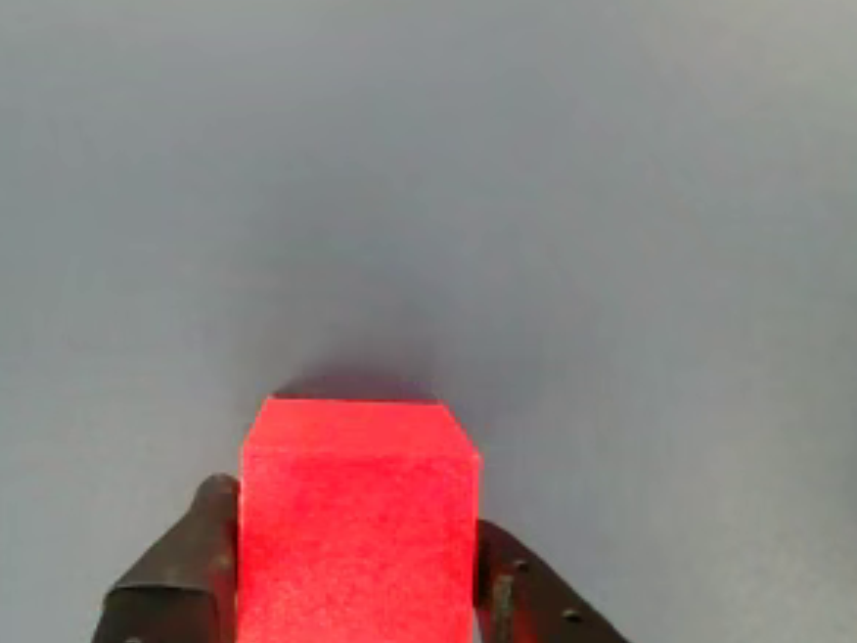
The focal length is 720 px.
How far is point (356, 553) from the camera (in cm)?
12.1
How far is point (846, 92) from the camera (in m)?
0.159
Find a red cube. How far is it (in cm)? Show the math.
Position in the image: (350, 535)
Edge pixels: (237, 538), (475, 546)
Apparent span = sqrt((475 - 237)^2 + (546 - 538)^2) = 238 px
Actual span: about 4.0 cm
Depth = focal length * actual span / apparent span = 720 * 4.0 / 238 = 12.1 cm
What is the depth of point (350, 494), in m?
0.120
